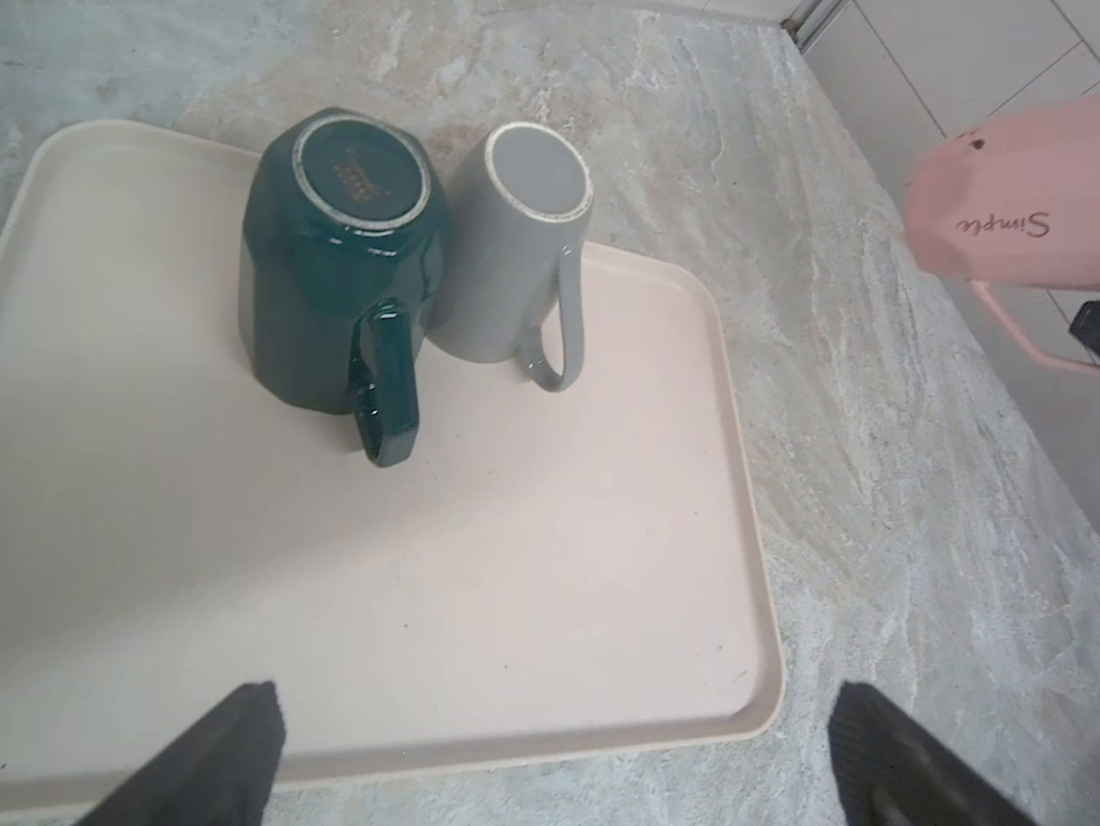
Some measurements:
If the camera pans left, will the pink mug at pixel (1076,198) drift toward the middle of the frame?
No.
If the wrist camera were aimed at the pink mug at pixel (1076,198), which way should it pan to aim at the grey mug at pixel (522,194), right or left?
Left.
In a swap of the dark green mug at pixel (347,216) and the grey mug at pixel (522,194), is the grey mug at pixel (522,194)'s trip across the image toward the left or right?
Left.
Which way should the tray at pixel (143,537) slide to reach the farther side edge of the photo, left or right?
Right.
